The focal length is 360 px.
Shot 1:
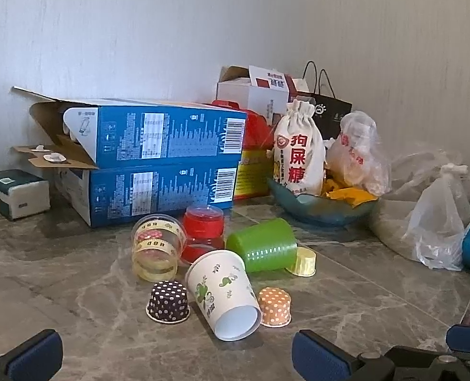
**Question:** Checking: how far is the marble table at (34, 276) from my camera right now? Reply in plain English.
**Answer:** Roughly 40.1 centimetres.

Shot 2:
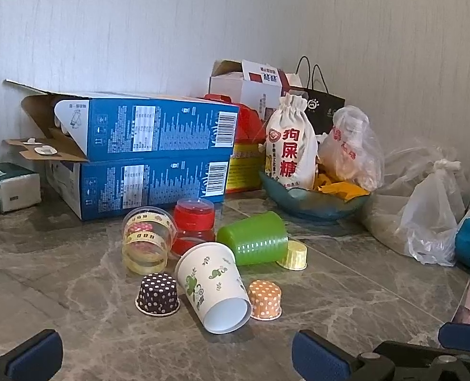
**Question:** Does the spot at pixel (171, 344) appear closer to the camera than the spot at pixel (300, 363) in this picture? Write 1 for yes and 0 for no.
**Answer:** 0

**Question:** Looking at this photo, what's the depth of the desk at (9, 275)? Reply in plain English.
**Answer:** Approximately 37.4 centimetres.

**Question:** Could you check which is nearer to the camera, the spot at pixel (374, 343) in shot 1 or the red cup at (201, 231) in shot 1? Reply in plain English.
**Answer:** It looks like the spot at pixel (374, 343) in shot 1 is nearer.

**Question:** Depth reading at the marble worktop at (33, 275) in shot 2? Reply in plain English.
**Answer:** 38.4 centimetres.

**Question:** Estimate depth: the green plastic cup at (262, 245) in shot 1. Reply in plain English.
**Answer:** Close to 48.2 centimetres.

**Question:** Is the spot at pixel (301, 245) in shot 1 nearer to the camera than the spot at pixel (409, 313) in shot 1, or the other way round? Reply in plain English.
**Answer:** That's the spot at pixel (409, 313) in shot 1.

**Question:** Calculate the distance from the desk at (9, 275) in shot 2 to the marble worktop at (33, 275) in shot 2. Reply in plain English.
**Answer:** I get 3.2 centimetres.

